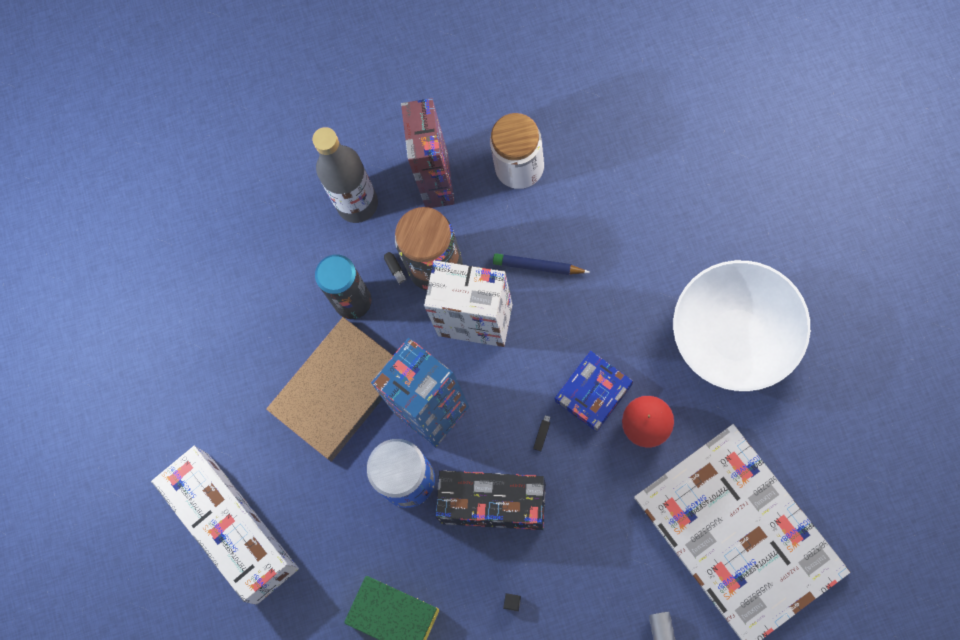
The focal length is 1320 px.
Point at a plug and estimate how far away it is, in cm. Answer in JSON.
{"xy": [542, 434], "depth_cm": 175.1}
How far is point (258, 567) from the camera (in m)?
1.67
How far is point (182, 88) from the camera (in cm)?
193.6
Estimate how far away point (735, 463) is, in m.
1.71
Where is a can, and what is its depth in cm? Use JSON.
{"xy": [400, 473], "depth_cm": 164.8}
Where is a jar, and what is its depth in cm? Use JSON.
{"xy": [517, 150], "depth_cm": 174.0}
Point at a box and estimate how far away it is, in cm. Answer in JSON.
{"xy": [593, 391], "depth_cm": 174.0}
